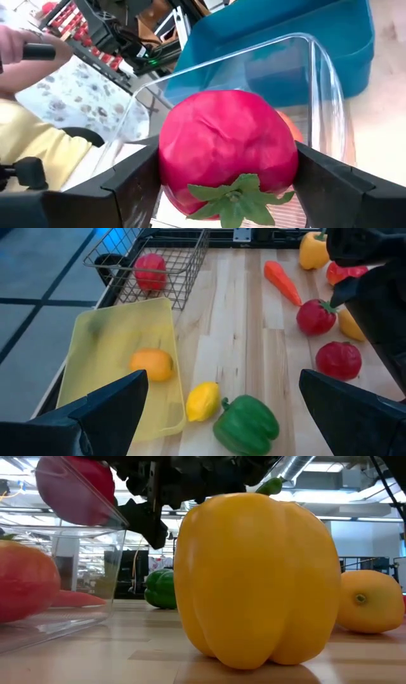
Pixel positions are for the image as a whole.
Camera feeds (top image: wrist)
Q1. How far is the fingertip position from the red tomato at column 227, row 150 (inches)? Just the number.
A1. 1.2

